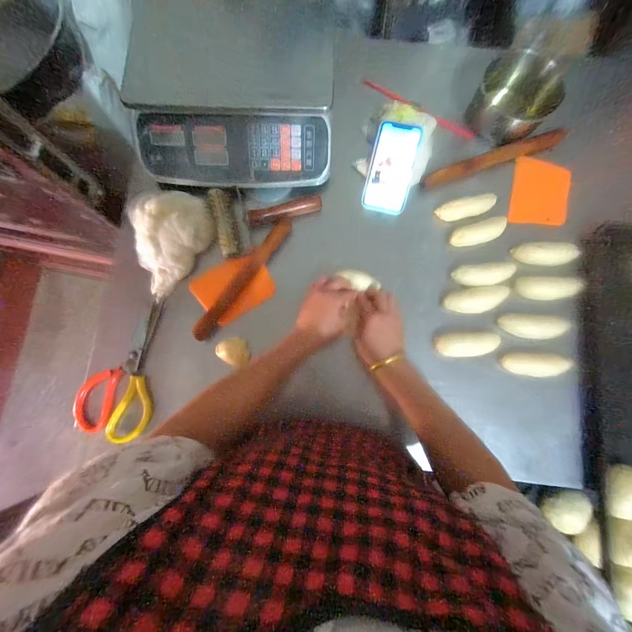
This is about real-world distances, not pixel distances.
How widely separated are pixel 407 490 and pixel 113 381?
1.564ft

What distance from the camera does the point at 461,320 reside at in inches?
20.08

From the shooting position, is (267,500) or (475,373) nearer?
(267,500)

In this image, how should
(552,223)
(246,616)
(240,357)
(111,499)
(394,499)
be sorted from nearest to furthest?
(246,616) < (111,499) < (394,499) < (240,357) < (552,223)

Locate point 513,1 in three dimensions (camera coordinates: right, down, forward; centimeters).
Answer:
(68.3, -108.7, 105.3)

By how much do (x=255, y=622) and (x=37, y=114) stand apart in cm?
115.7

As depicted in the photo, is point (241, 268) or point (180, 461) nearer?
point (180, 461)

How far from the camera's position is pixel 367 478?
25.2 centimetres

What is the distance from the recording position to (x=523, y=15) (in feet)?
3.46

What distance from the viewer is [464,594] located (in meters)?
0.18

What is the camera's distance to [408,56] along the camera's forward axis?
1267 millimetres

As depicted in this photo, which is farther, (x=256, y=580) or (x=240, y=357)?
(x=240, y=357)

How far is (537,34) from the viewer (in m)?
1.05

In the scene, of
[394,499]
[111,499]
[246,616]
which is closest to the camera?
[246,616]

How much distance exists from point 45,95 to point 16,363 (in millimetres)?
1175

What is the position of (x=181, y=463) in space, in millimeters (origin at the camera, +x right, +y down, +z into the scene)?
(-110, 120, 249)

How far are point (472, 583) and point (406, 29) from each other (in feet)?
5.50

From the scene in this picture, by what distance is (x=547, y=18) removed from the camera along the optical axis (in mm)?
1015

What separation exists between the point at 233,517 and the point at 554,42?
1.61 meters

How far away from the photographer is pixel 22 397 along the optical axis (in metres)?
1.37

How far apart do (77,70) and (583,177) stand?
5.435 feet

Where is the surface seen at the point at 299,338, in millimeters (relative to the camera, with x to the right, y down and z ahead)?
(-23, 32, 433)

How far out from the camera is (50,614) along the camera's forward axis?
0.13 metres
